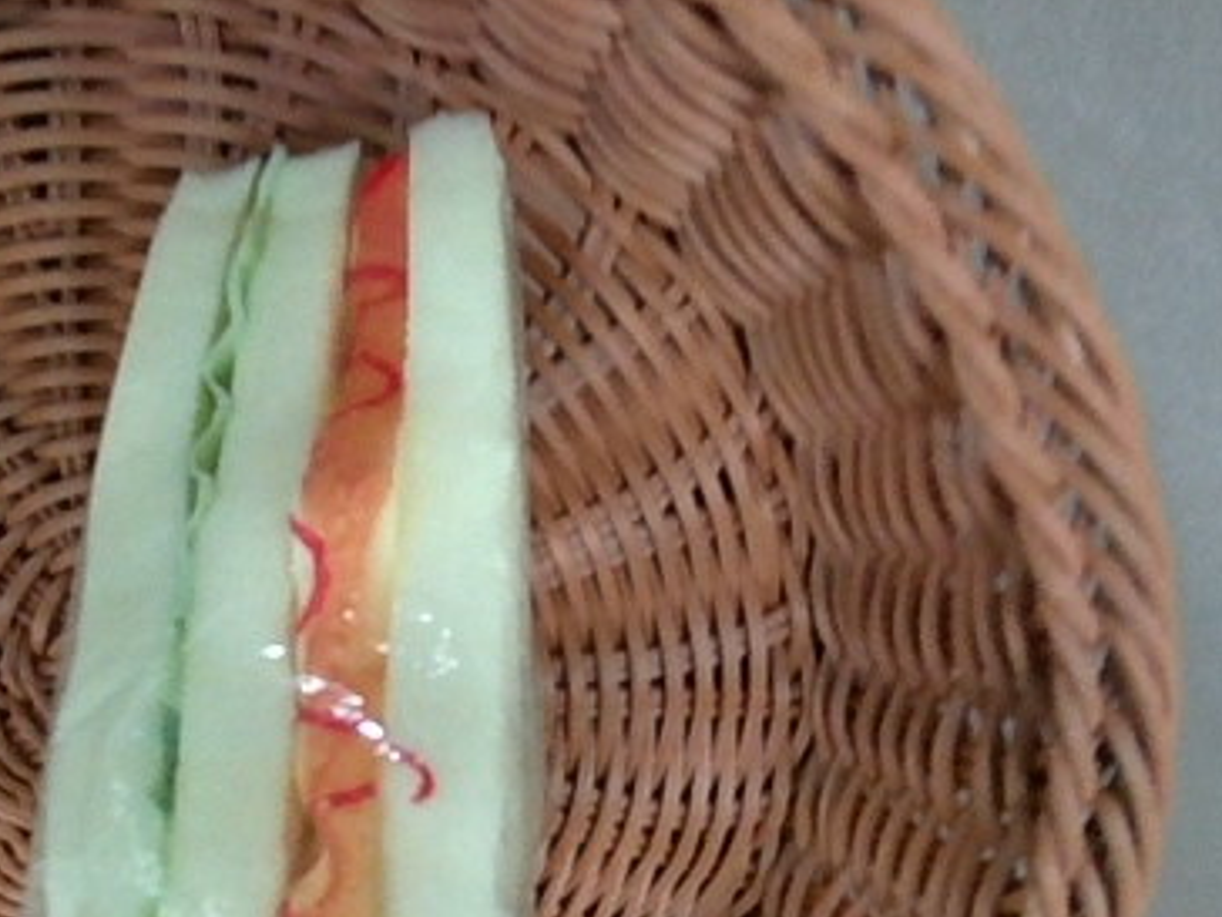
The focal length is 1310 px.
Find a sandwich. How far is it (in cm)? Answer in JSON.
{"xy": [290, 784], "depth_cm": 13.2}
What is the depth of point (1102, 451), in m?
0.149
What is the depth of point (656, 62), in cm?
15.7
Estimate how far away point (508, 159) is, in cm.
18.7
